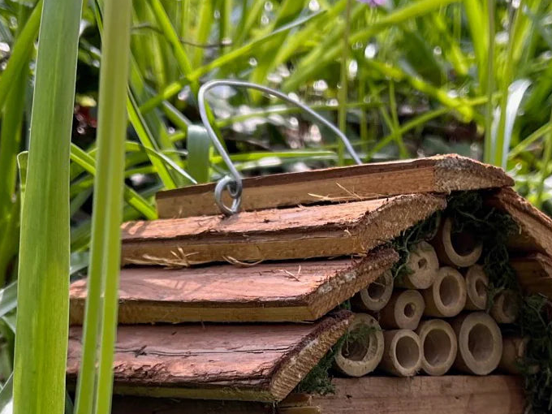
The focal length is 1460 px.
What's the distance from my viewpoint to the wooden roof at (302, 276) in cm? Leave out the unit.
Answer: 39.9
What's the depth to the metal hanging wire at (234, 175) in cm? Leave out the unit.
Answer: 45.3
The bamboo tube at (477, 343) is how far from the camera in cm? Leave out the unit.
Answer: 46.5
What's the straight distance from the metal hanging wire at (234, 175) over to the bamboo tube at (477, 343) in cm? Leave out the unit.
Answer: 9.3
What's the depth of the bundle of bamboo tubes at (433, 315) in this frame in cm? Leave out the unit.
Answer: 45.1
Is the camera closer to the surface at (270, 356) than to the surface at (533, 310)? Yes or no?
Answer: yes
From where this photo was taken, how far away is the surface at (417, 268) in cm? Leave out the unit.
Answer: 43.2
Tell me the distance from the camera to the surface at (198, 263). I need it in cm. Leave out the unit.
Answer: 44.5
